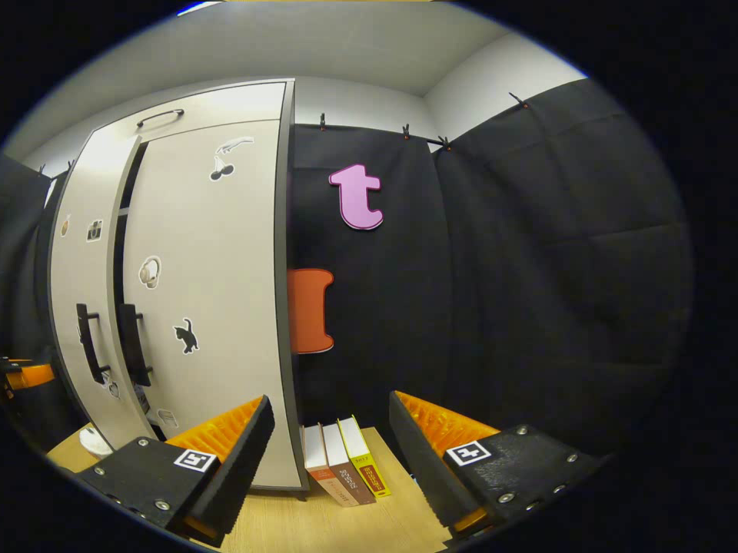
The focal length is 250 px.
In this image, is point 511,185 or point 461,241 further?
point 461,241

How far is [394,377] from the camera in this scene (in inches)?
31.95

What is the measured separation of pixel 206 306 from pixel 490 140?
1079mm

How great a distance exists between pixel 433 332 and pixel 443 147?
94.0cm

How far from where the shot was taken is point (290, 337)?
1.025 ft

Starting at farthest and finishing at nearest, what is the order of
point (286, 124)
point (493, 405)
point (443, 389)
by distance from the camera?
point (443, 389), point (493, 405), point (286, 124)

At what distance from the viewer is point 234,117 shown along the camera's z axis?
29.1 cm

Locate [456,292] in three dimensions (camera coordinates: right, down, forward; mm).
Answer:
(352, 68, 934)

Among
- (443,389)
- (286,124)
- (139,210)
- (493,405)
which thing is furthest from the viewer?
(443,389)

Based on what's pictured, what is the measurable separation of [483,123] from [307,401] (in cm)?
138.7

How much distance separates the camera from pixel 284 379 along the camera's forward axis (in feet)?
0.992

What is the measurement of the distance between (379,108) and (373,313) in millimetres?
1224

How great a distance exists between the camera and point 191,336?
0.861ft

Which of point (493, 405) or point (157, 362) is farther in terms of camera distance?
point (493, 405)

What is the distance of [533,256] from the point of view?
65.5cm

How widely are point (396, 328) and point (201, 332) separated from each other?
655 mm

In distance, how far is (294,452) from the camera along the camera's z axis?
0.996ft

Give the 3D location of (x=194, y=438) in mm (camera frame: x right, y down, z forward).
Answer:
(-76, 87, 66)

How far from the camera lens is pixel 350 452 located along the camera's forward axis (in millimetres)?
355

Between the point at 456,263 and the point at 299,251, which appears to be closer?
the point at 299,251

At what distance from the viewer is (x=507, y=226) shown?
0.741 metres

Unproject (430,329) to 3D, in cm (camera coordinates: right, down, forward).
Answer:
(23.5, 21.7, 86.8)

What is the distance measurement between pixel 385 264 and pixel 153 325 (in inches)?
27.76
